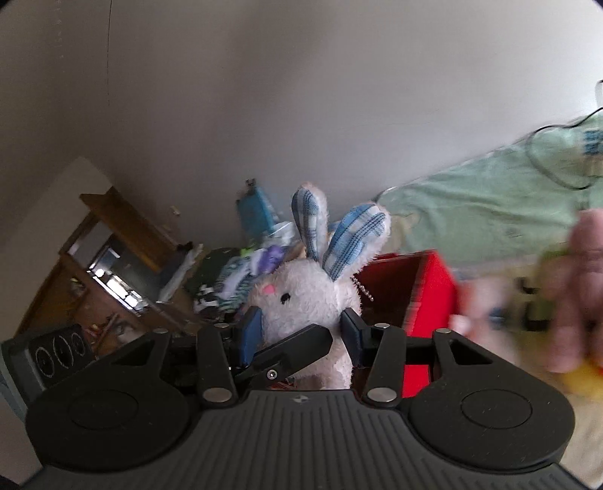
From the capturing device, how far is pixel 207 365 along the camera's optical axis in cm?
6.7

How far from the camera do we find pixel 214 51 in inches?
24.68

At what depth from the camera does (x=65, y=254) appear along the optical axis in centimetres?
204.9

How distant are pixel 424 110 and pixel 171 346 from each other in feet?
2.04

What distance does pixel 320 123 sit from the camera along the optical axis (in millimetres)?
690

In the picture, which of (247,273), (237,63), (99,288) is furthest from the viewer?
(99,288)

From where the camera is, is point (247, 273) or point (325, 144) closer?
point (325, 144)

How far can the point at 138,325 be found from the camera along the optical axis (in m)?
2.30

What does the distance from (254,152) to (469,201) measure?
0.69 meters

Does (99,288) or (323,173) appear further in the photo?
(99,288)

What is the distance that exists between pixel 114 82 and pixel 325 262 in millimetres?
1408

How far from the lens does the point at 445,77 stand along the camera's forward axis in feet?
1.40

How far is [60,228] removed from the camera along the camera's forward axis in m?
1.99

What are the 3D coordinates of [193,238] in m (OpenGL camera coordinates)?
(-0.815, 0.048, -2.015)

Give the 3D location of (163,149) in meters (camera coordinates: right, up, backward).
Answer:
(-0.673, 0.464, -1.201)

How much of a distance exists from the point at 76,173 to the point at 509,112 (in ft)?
10.33

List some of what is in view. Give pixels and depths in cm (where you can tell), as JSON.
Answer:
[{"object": "plush rabbit", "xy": [309, 297], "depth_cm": 13.6}, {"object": "pink toy", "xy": [573, 286]}]

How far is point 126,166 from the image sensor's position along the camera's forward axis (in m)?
1.65
